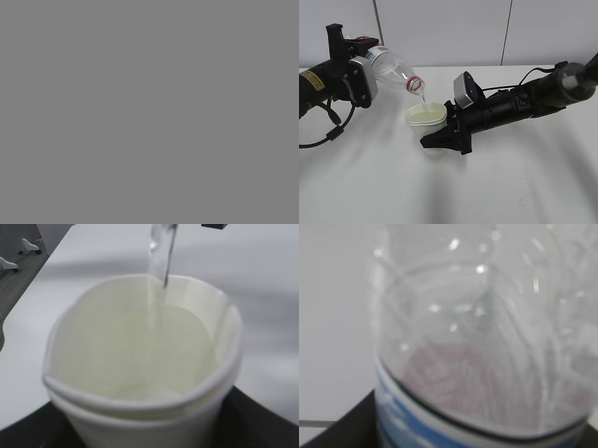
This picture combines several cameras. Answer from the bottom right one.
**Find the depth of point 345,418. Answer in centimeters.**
9.0 cm

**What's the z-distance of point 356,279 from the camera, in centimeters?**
32.1 cm

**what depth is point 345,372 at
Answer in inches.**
14.1 in

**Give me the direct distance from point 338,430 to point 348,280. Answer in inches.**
10.4 in

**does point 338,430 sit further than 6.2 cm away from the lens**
yes

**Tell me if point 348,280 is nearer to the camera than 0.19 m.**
no

